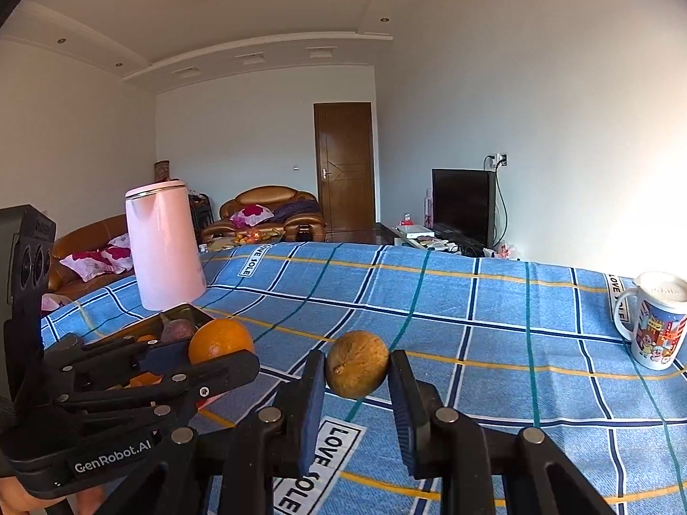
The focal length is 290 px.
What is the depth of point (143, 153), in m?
3.16
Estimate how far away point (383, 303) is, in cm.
39.8
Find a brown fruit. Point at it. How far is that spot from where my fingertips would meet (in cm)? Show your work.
Where the fingertips would meet: at (357, 363), depth ≈ 12.9 cm
Brown fruit: at (356, 371), depth ≈ 10.8 cm
Forward = object depth - fingertip depth = 10.8 - 12.9 = -2.1 cm
Right of the fingertips ≈ -0.1 cm
Down from the fingertips ≈ -0.3 cm
Total distance = √(forward² + right² + down²) = √((-2.1)² + (-0.1)² + (-0.3)²) = 2.1 cm
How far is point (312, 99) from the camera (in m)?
3.75
